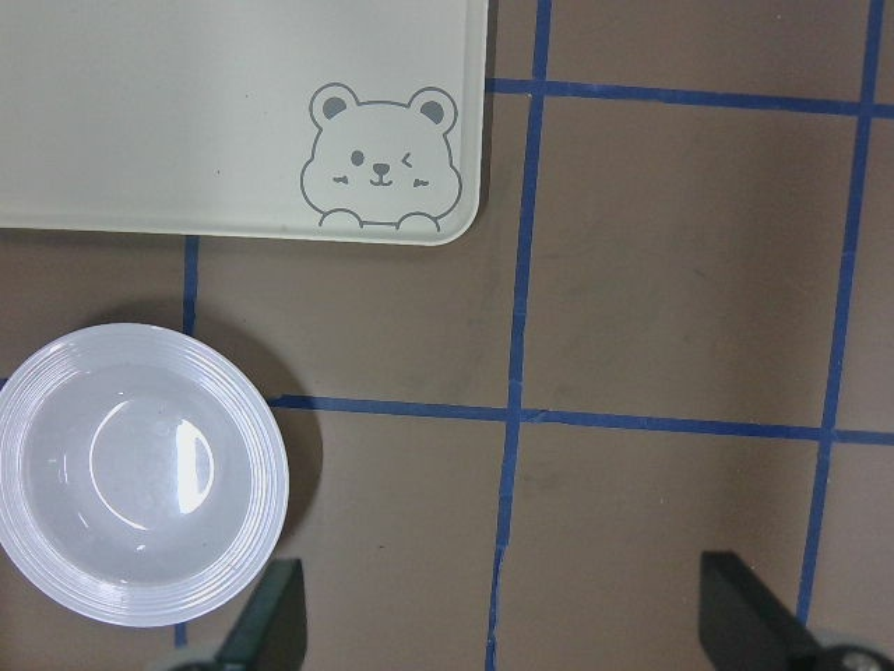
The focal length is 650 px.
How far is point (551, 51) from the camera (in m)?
0.46
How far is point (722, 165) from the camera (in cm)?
46.7
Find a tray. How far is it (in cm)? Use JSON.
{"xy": [210, 112], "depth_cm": 46.1}
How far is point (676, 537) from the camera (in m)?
0.50
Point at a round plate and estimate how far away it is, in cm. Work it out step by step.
Pixel: (132, 488)
Endpoints: (144, 325), (144, 626)
Span in pixels = 626 - 325 = 301 px
Actual span ~ 22.2 cm
Depth = focal length * actual span / span in pixels = 650 * 22.2 / 301 = 47.9 cm
